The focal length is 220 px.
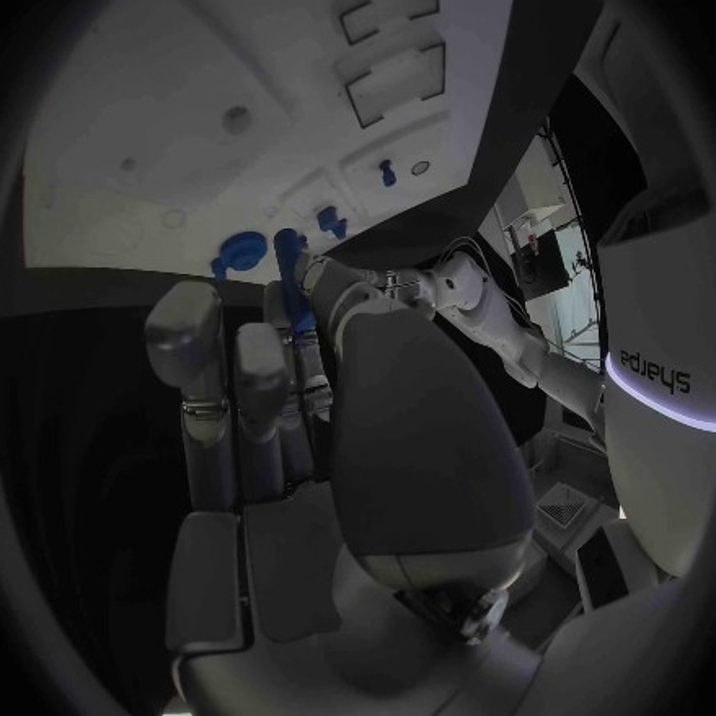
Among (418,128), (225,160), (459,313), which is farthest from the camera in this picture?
(459,313)

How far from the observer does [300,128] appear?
12.3 cm

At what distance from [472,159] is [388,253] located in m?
0.291

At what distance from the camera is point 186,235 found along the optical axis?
0.160 meters

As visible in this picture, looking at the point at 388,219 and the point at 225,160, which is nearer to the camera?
the point at 225,160

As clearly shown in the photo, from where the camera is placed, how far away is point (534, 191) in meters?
1.088

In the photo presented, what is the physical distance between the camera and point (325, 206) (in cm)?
22.8

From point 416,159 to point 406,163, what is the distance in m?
0.012

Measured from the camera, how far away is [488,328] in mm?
425

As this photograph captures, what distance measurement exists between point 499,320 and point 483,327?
0.050m

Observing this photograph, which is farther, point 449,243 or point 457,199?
point 449,243

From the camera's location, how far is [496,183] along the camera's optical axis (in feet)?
0.977

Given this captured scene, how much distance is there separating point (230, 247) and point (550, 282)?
1.949m

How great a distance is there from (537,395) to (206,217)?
164.5 cm

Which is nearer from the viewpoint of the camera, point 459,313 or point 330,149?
point 330,149

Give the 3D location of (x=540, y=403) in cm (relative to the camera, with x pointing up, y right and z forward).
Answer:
(-24.7, 118.5, 113.2)

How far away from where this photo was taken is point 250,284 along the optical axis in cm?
36.0

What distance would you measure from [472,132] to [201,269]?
0.349 m

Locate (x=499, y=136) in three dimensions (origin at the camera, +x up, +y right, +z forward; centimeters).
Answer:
(21.3, 17.3, 17.9)

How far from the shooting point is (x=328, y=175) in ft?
0.604

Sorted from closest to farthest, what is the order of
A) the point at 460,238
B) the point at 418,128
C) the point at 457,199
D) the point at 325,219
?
the point at 418,128 < the point at 325,219 < the point at 457,199 < the point at 460,238

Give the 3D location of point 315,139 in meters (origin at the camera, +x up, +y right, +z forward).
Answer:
(0.139, -0.033, 0.139)

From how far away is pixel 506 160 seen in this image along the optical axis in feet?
0.760
